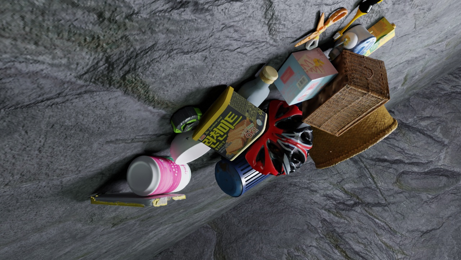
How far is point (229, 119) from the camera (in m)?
0.656
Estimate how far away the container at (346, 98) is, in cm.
79.5
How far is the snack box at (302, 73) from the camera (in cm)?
74.3
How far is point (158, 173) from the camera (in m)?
0.748
